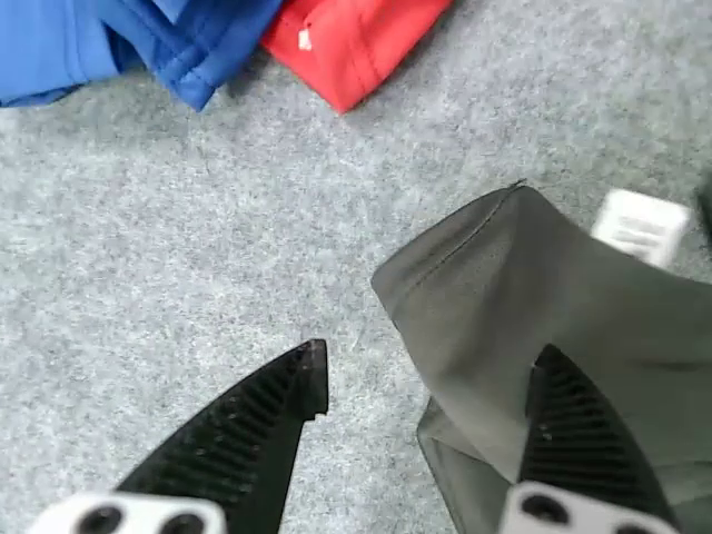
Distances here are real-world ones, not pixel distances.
How far is the spot at pixel x=643, y=249 from the spot at pixel x=422, y=188?
Answer: 7.9 centimeters.
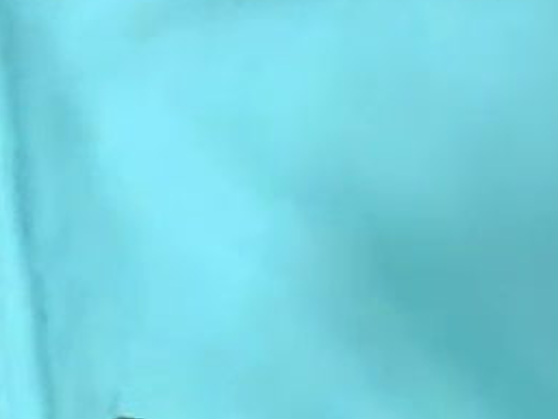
How far is the spot at pixel x=259, y=127 from the spot at pixel x=207, y=176?
Answer: 1.4 centimeters.
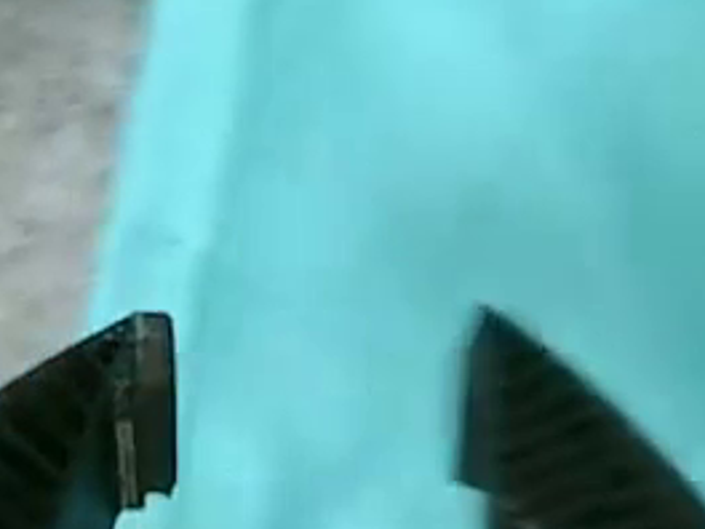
How far is the spot at pixel x=276, y=444 from the spot at pixel x=460, y=110?
Answer: 6.4 centimeters.
